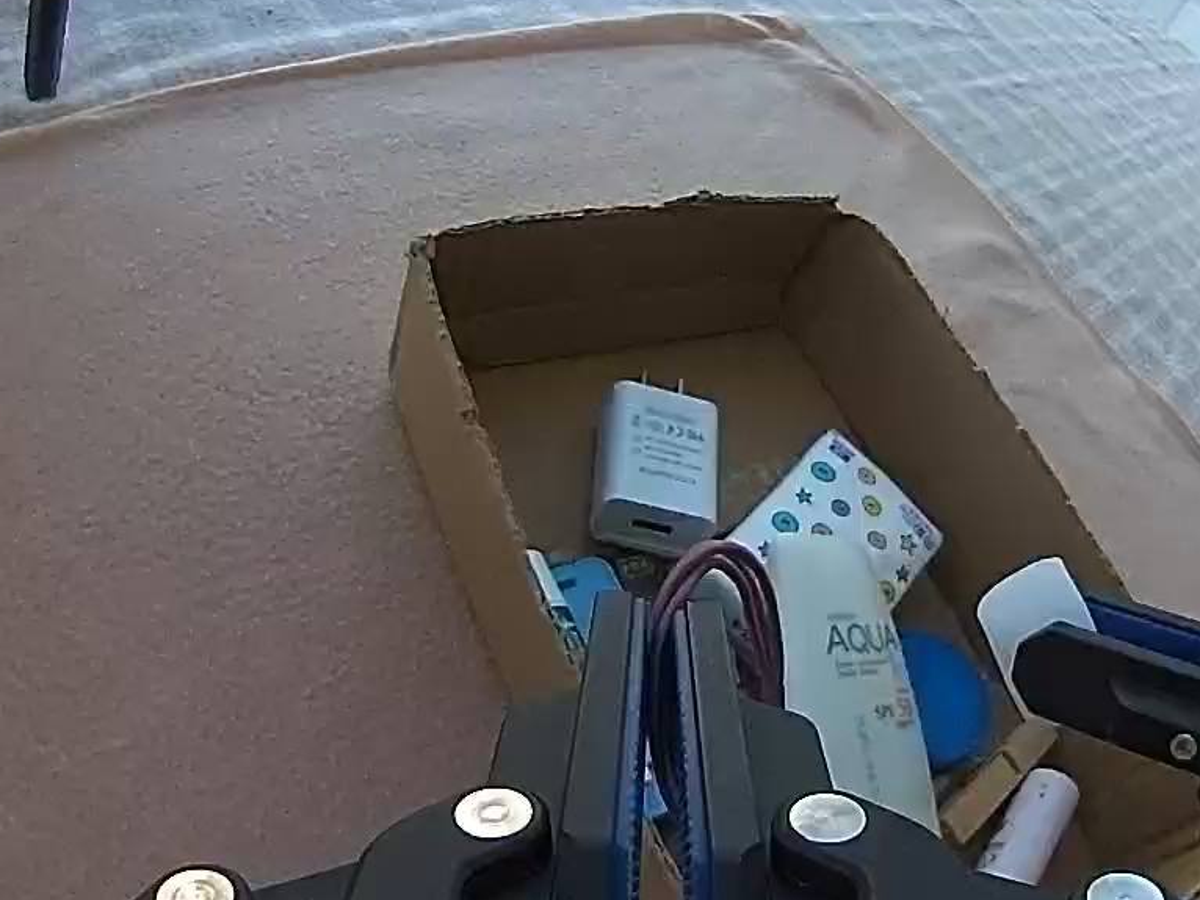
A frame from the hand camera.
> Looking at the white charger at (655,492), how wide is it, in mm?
About 36 millimetres.
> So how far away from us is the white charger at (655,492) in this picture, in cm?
About 27.6 centimetres.
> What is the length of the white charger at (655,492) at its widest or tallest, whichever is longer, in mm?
About 51 millimetres.
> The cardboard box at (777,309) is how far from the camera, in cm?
About 37.4 centimetres.
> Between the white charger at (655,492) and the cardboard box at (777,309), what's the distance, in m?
About 0.124 metres.
